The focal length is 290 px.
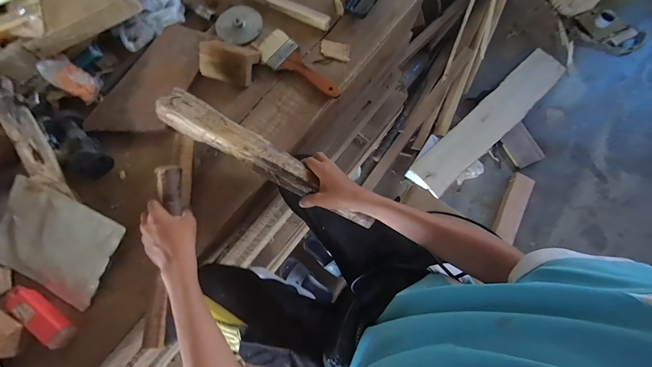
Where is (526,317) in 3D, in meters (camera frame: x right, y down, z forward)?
(0.151, 0.101, 0.216)

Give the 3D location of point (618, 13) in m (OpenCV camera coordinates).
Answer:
(1.173, -0.681, 1.152)

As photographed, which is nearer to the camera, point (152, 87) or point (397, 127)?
point (152, 87)

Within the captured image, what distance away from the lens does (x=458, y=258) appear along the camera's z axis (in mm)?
370

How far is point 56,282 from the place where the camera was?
45.5 centimetres

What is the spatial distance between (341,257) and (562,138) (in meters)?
1.151

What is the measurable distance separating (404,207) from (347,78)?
0.289 metres

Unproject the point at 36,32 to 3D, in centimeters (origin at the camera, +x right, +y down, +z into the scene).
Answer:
(-46.2, -24.0, 45.7)

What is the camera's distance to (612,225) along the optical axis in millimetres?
1034

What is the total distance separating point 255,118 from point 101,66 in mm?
323

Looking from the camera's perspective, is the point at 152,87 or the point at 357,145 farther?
the point at 357,145

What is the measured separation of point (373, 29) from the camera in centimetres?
57.3

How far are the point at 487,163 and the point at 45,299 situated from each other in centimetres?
125.1

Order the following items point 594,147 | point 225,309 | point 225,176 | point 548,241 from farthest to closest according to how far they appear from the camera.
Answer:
point 594,147 → point 548,241 → point 225,176 → point 225,309

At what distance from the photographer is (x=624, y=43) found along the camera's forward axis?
1204 millimetres

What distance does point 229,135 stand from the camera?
440 mm

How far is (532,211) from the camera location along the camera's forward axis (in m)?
1.049

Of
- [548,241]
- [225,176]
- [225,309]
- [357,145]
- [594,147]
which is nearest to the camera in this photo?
[225,309]

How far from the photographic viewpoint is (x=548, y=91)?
114.8cm

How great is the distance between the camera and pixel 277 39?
55.4 centimetres

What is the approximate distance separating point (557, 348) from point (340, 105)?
524 millimetres

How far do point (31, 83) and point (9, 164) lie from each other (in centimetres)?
14.3

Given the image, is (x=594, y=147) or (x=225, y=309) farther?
(x=594, y=147)
